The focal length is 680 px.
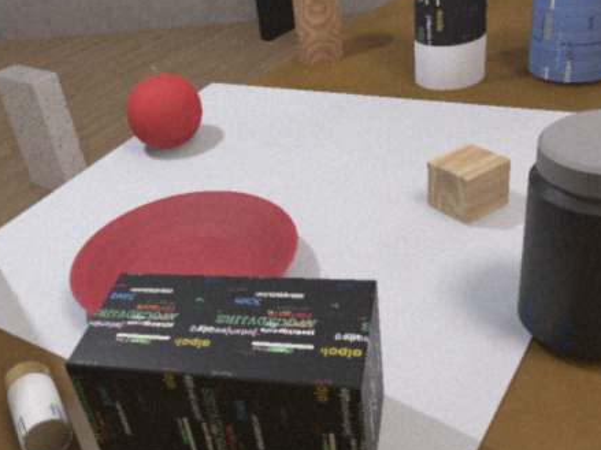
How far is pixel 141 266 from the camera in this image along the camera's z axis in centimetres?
45.4

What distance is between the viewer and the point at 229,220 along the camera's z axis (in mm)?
478

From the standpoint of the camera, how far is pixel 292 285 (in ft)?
1.013

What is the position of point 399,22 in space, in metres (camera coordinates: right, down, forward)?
(0.110, -0.232, 0.818)

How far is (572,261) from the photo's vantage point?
0.322 metres

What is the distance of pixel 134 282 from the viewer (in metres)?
0.323

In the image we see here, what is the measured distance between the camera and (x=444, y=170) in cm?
45.5

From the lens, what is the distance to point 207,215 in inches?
19.08

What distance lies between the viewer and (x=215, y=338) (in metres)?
0.283

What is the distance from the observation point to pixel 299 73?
73.0cm
